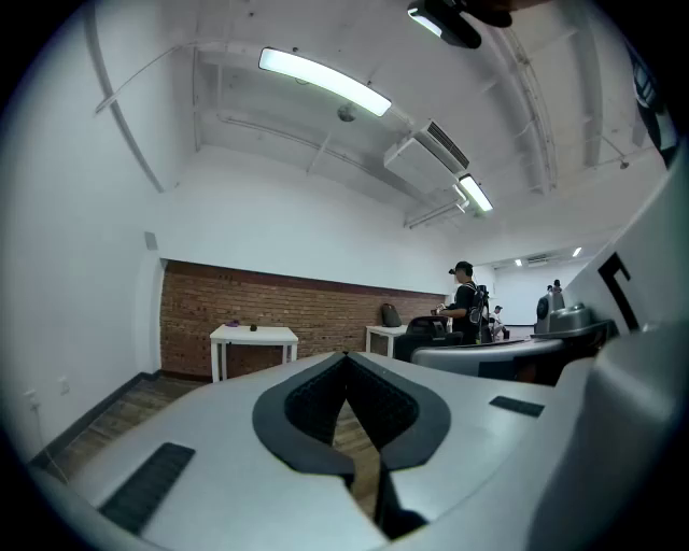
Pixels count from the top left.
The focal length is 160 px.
Check the photo: how much farther is the point at (437, 212) than the point at (397, 367)?
Answer:
8.5ft
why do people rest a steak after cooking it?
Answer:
to keep it juicy
How far back from the lens is the point at (285, 185)?
Answer:
6.5ft
how much farther is the point at (447, 248) compared to the point at (289, 318)
Answer:
5.5ft
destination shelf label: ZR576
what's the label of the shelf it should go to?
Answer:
the shelf label is ZR576.
Can you see whether the white table at (252, 337) or the point at (317, 223) is farther from the camera?
Answer:
the point at (317, 223)
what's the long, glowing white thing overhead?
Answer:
it's a ceiling light.
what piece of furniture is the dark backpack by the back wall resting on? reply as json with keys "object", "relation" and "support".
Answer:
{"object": "dark backpack", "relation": "on", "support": "white table"}
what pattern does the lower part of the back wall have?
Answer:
brown brickwork
